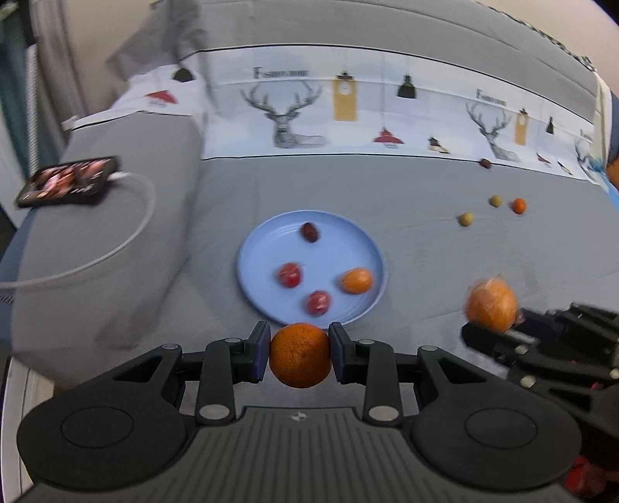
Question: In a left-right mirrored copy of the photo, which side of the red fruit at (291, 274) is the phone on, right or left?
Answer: Right.

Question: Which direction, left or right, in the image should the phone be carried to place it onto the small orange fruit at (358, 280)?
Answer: Right.

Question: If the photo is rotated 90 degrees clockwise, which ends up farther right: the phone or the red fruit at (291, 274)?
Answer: The phone.

